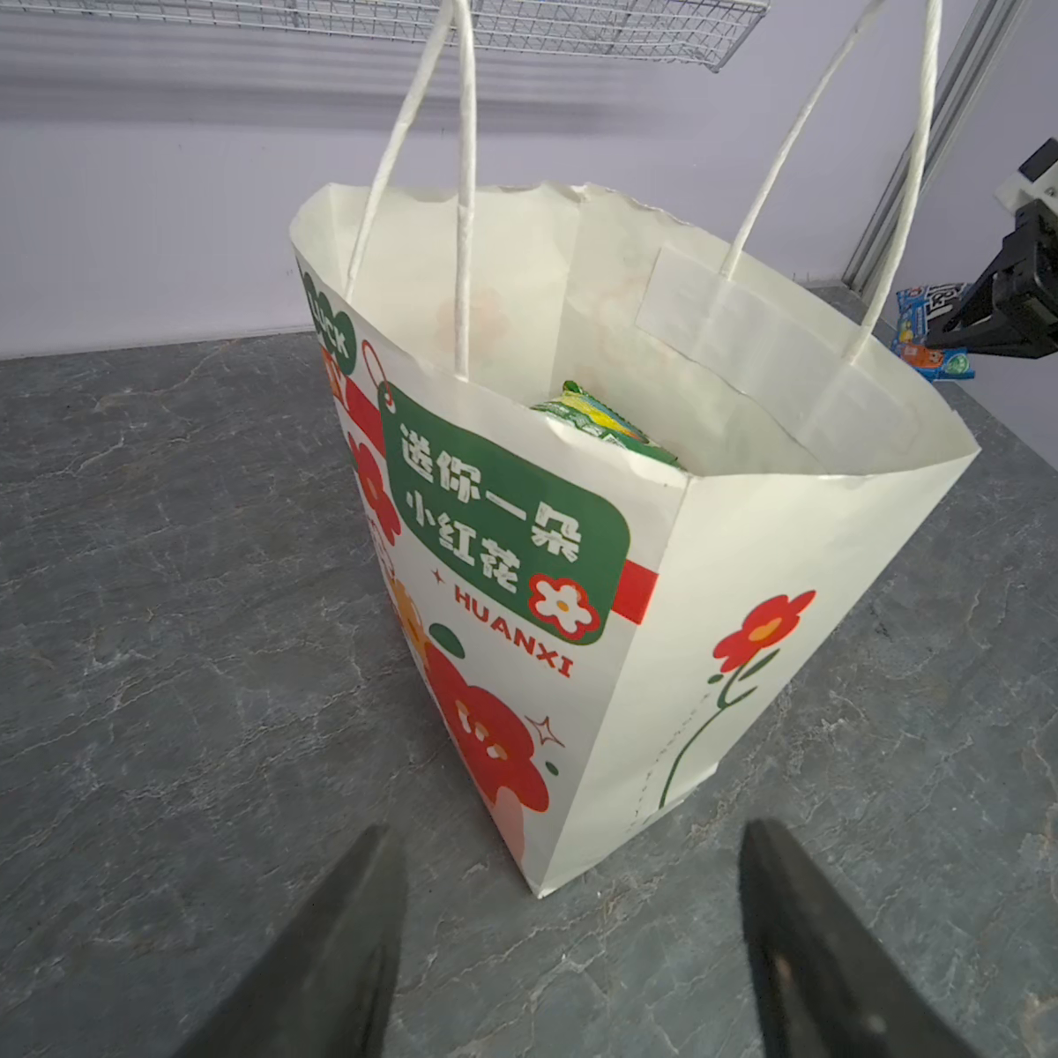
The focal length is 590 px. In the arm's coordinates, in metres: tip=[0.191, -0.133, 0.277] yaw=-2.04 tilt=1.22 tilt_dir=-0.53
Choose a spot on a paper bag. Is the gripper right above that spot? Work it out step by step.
Paper bag: at (760, 549)
Going straight down, the gripper lands at: (468, 1034)
Offset right in the image ~ 0.061 m
Offset up in the image ~ 0.083 m
Image right, in the arm's axes = (cos(yaw), sin(yaw)) = (cos(-2.04), sin(-2.04)) = (-0.452, -0.892)
Image up, in the arm's axes = (-sin(yaw), cos(yaw)) = (0.892, -0.452)
Move = offset right * image right + offset up * image up = 0.061 * (-0.452, -0.892) + 0.083 * (0.892, -0.452) = (0.046, -0.092) m
Goal = tip + move = (0.191, -0.133) + (0.046, -0.092) = (0.237, -0.225) m
Length of the move = sqrt(0.046**2 + (-0.092)**2) = 0.103 m
Lined up (within 0.02 m)? 0.103 >= 0.02, so no
